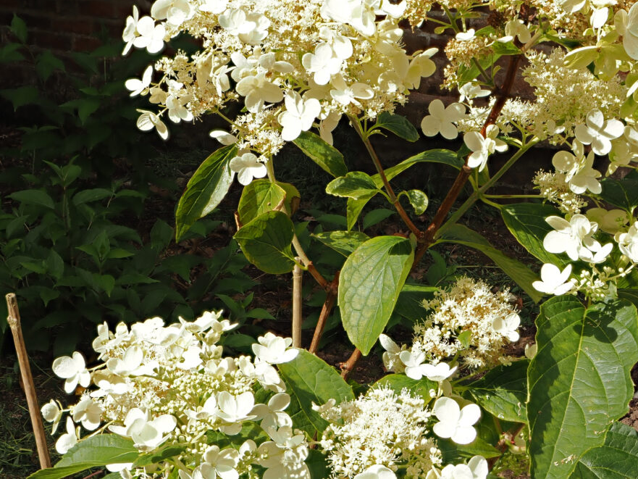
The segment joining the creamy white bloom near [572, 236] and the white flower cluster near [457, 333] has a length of 15.3 cm.
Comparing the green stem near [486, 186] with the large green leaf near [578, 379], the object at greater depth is the green stem.
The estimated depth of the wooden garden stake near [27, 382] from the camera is 89.3 cm.
